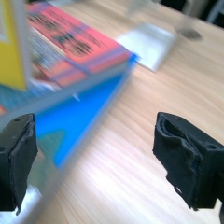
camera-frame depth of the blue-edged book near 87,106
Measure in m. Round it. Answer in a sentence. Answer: The blue-edged book near 87,106 has a depth from the camera of 0.18 metres.
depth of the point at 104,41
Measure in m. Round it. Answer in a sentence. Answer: The point at 104,41 has a depth from the camera of 0.22 metres.
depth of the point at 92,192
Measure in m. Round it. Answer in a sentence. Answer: The point at 92,192 has a depth from the camera of 0.17 metres.
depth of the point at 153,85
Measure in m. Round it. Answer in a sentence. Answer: The point at 153,85 has a depth from the camera of 0.28 metres.
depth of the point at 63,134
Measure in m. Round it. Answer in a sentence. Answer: The point at 63,134 has a depth from the camera of 0.16 metres.
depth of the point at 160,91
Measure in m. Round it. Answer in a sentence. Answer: The point at 160,91 has a depth from the camera of 0.28 metres.
